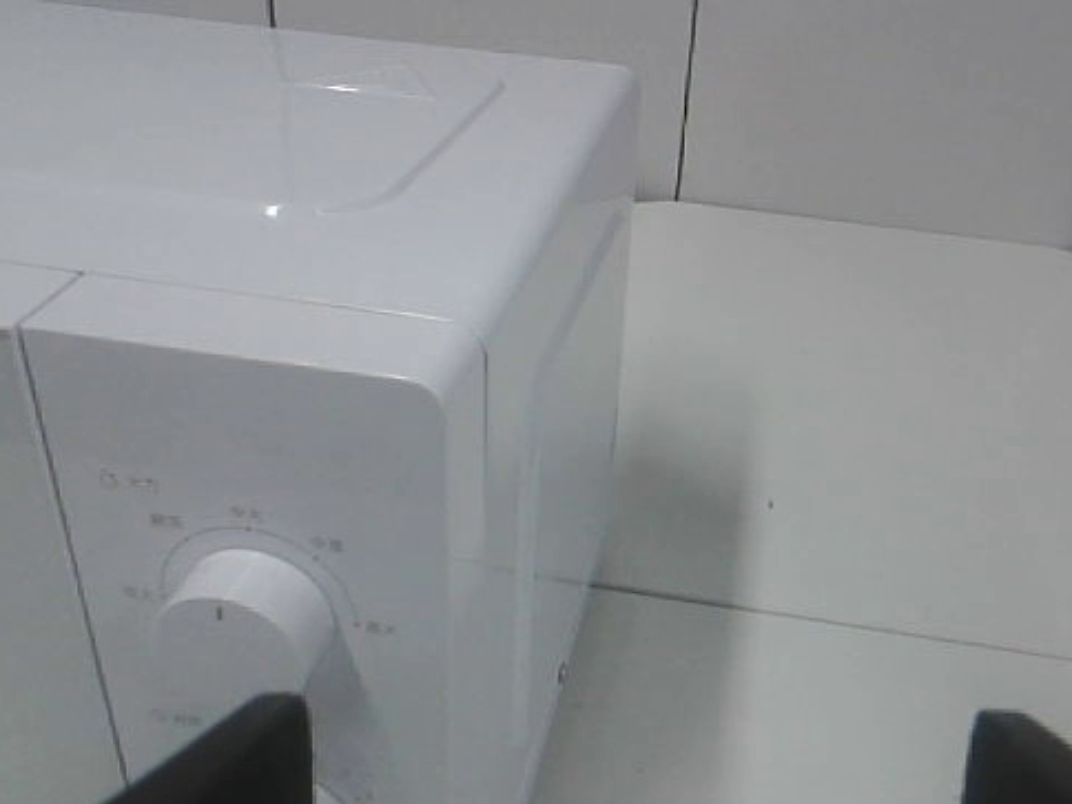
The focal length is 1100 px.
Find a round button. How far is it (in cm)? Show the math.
Location: (246, 625)
Opposite edges: (196, 698), (294, 567)
Apparent size = √((294 - 196)² + (698 - 567)²) = 164 px
Physical size ≈ 3.9 cm
Depth = focal length · physical size / apparent size = 1100 · 3.9 / 164 = 26.2 cm
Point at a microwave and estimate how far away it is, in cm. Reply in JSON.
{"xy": [282, 289], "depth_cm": 25.0}
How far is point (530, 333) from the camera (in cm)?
29.2
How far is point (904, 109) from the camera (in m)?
0.830
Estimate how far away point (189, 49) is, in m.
0.399
